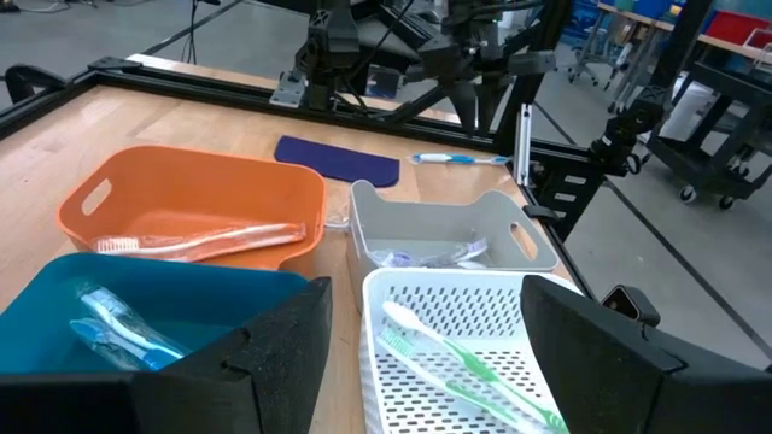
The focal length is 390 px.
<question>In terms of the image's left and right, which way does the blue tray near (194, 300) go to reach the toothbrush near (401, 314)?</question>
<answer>right</answer>
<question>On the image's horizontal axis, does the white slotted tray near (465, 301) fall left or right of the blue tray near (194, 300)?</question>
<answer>right</answer>
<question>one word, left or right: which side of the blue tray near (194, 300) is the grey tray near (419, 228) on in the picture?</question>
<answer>right</answer>
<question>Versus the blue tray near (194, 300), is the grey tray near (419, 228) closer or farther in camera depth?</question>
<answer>farther</answer>
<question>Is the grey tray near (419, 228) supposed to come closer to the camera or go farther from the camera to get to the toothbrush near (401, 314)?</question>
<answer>closer</answer>
